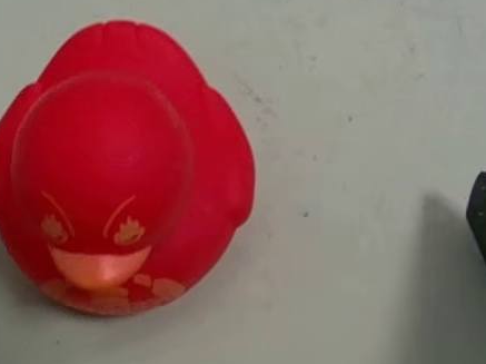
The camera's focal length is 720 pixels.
**How far from the camera would you say the small red duck toy located at [118, 159] is in mm?**
95 millimeters

**What gripper opening do I need for the small red duck toy located at [118, 159] in mm?**
45 millimeters

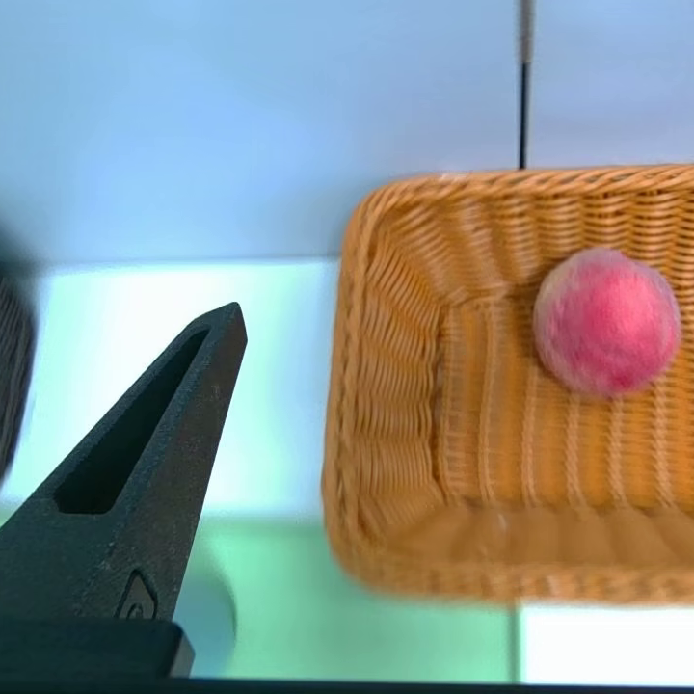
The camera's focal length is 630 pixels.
**How far from the camera would you say the orange basket located at [516, 490] is in mm?**
335 millimeters

**What gripper opening do I need for the peach located at [605, 305] in mm?**
70 millimeters

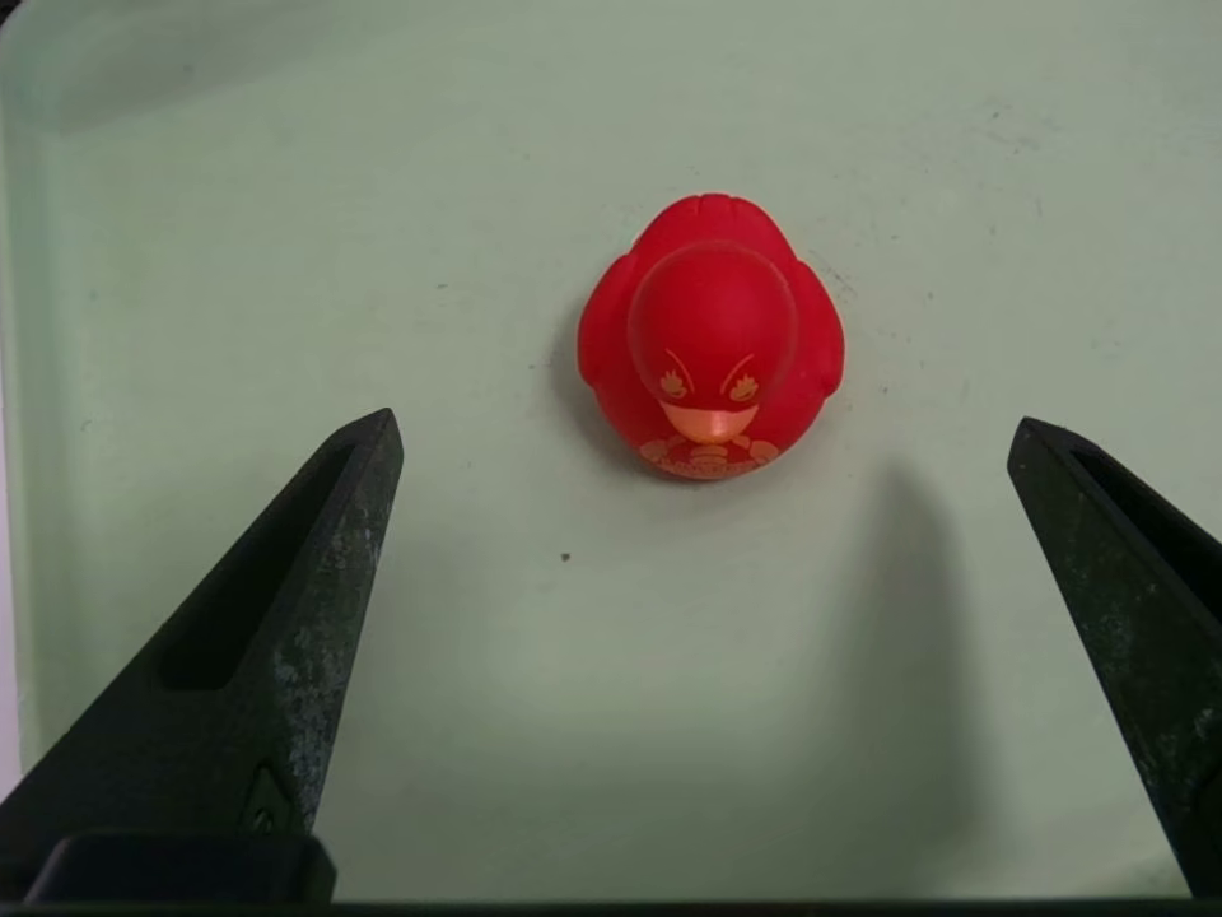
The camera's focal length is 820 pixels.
**How far from the camera would you say the tray located at [727, 689] is in mm?**
137 millimeters

